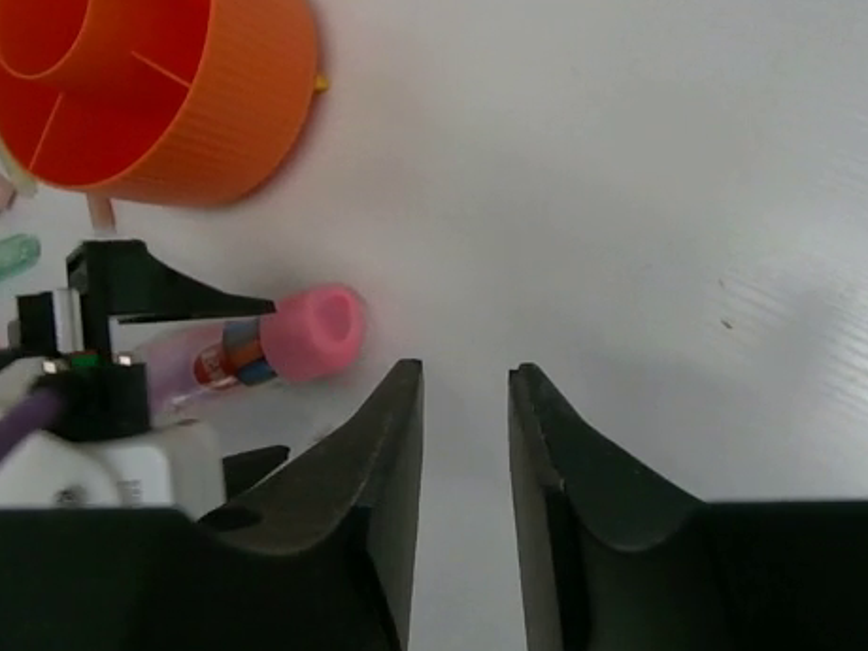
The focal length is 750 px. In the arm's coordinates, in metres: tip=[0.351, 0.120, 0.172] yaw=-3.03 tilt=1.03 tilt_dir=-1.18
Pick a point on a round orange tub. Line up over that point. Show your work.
Round orange tub: at (151, 42)
Spot straight below the gripper: (648, 364)
Gap right in the picture ≈ -0.195 m
Gap up in the picture ≈ 0.144 m
Picture right, in the arm's axes = (cos(yaw), sin(yaw)) = (cos(-3.03), sin(-3.03)) = (-0.994, -0.111)
Picture up, in the arm's axes = (-sin(yaw), cos(yaw)) = (0.111, -0.994)
Move = gap right × picture right + gap up × picture up = -0.195 × (-0.994, -0.111) + 0.144 × (0.111, -0.994) = (0.210, -0.121) m
Goal = tip + move = (0.351, 0.120) + (0.210, -0.121) = (0.561, -0.001) m
Length of the move = √(0.210² + (-0.121)²) = 0.242 m
Lined up before moving (within 0.02 m)? 0.242 ≥ 0.02, so no
